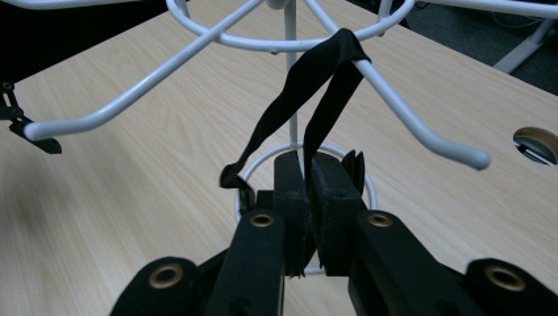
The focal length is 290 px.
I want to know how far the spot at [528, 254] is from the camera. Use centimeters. Around 23.9 cm.
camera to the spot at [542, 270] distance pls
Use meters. The spot at [542, 270] sits about 0.232 m away.
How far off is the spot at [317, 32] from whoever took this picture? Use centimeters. Estimated at 42.9 cm.
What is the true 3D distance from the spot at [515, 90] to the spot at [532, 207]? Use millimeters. That's roughly 156 mm.
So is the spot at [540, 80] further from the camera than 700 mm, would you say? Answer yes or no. Yes
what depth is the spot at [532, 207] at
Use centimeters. It's about 26.0 cm away.
